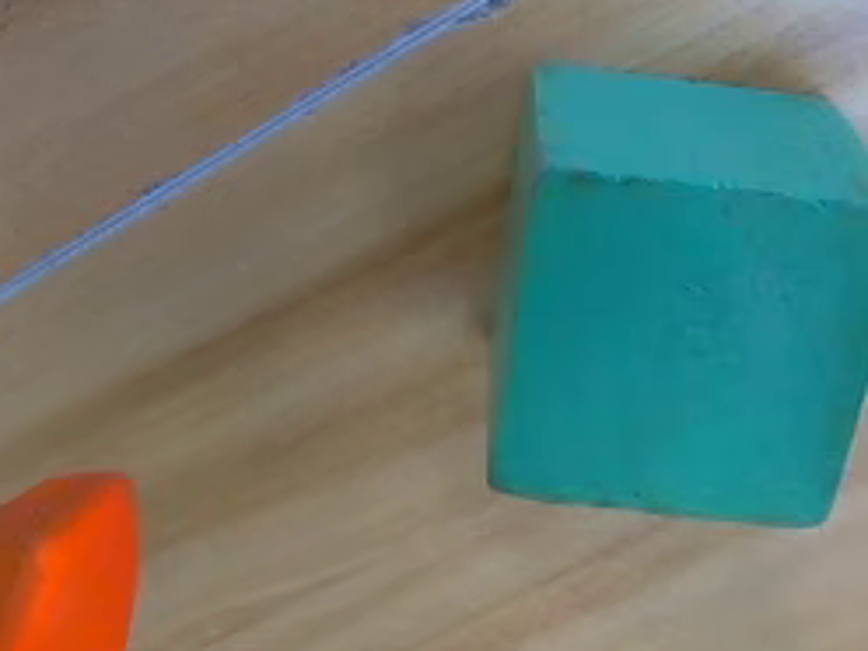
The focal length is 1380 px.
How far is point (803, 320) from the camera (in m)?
0.15
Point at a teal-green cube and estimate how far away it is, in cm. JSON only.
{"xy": [708, 232], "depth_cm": 14.4}
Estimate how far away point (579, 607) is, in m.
0.22
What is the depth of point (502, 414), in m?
0.16
